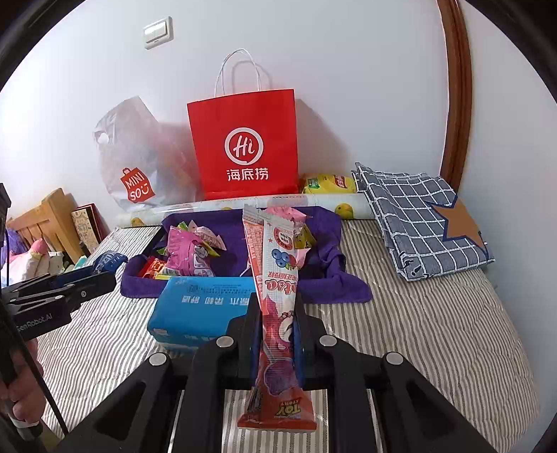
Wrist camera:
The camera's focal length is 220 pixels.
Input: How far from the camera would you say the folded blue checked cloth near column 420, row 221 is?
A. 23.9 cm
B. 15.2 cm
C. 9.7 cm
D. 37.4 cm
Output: D
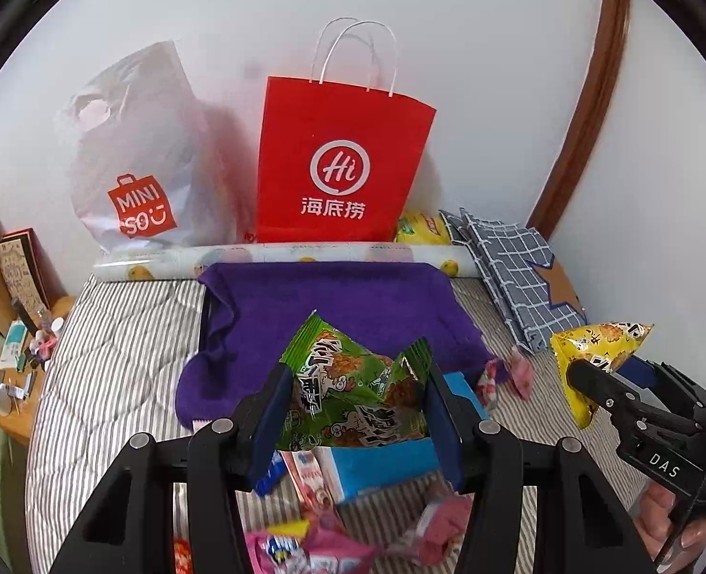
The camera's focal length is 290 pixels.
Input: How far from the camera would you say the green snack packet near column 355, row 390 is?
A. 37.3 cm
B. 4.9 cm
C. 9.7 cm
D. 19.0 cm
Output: C
